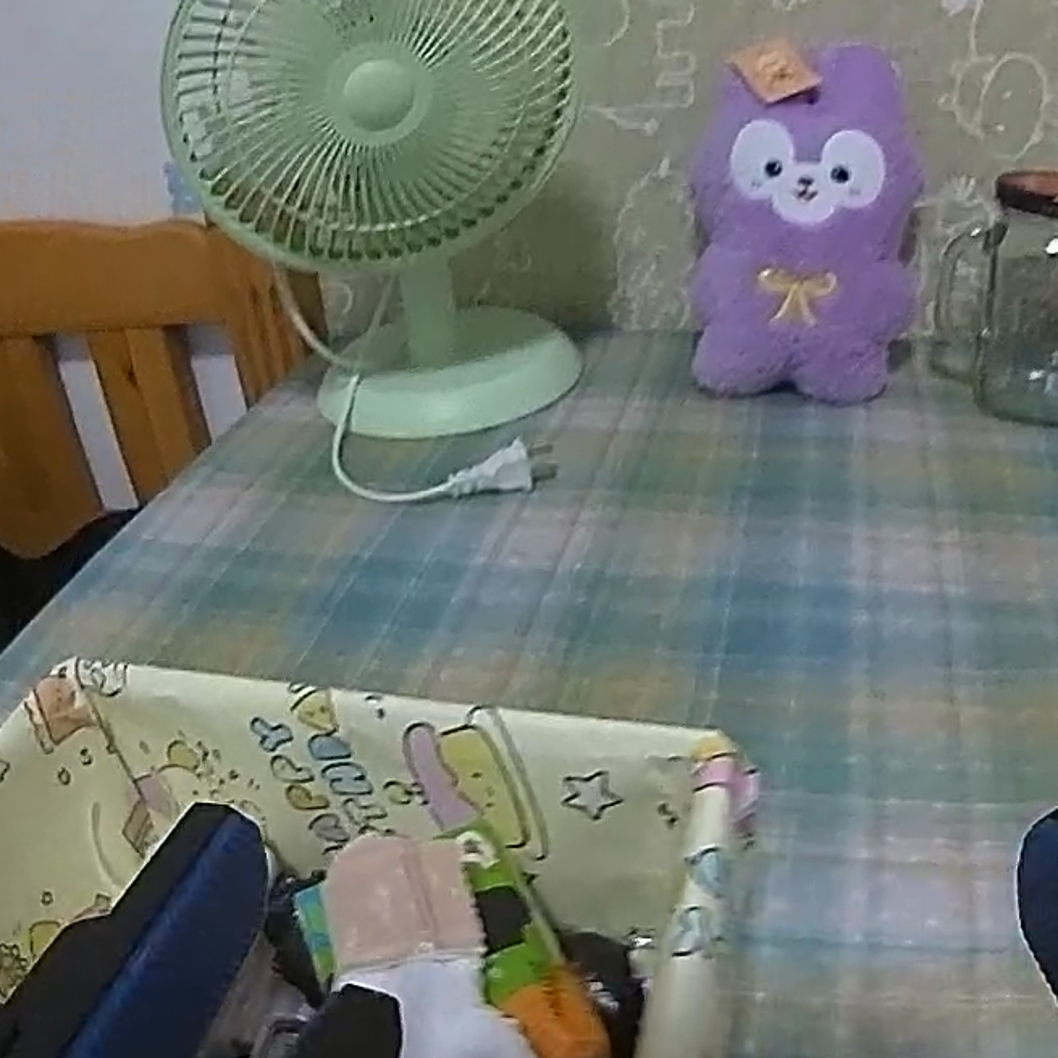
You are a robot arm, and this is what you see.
<question>Width of the purple plush seen at (805, 193) please. Give it in inches.</question>
<answer>4.8 inches</answer>
<question>Please compute the straight-line distance between the purple plush seen at (805, 193) and the basket seen at (633, 819). Give it in inches.</question>
<answer>16.6 inches</answer>
<question>Depth comparison between the green fan seen at (373, 54) and the purple plush seen at (805, 193): which is farther?</question>
<answer>The purple plush</answer>
